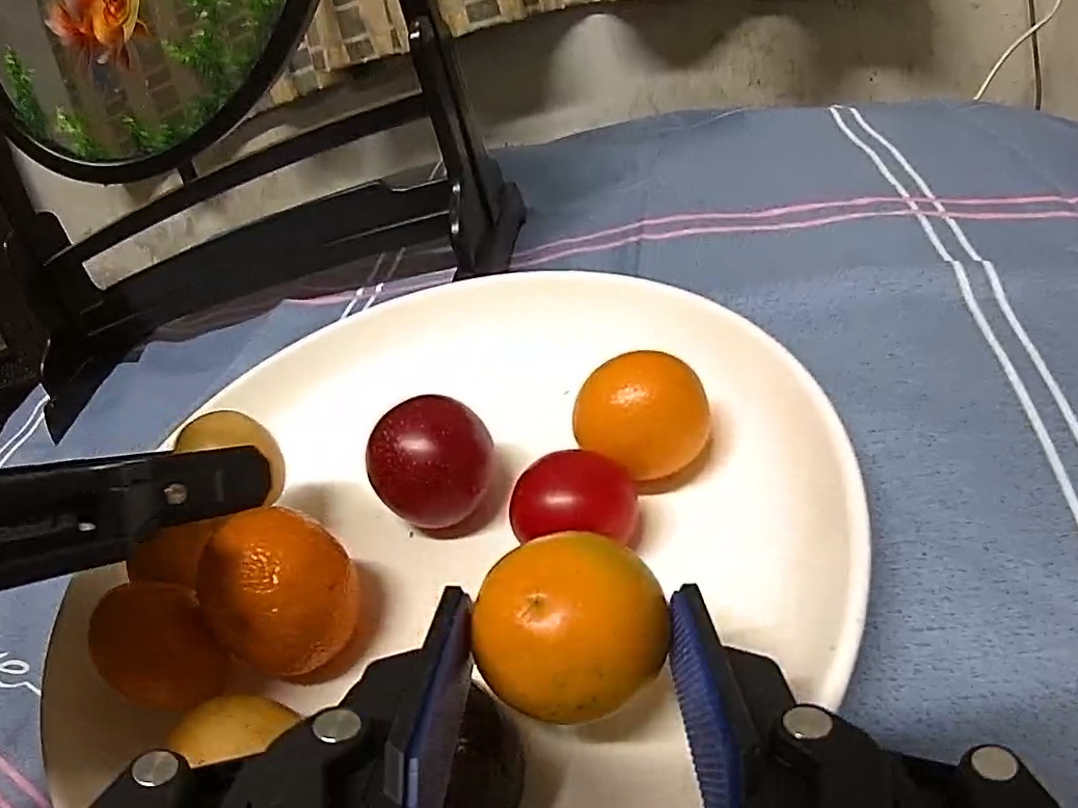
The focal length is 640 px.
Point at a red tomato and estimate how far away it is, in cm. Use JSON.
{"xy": [572, 495], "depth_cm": 15.7}
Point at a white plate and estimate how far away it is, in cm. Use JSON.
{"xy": [791, 428], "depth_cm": 16.2}
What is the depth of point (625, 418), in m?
0.169
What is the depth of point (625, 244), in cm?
29.7
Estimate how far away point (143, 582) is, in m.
0.149
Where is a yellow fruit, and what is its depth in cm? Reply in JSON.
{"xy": [232, 729], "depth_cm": 11.5}
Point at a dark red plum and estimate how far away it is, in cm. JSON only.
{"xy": [429, 459], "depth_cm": 17.6}
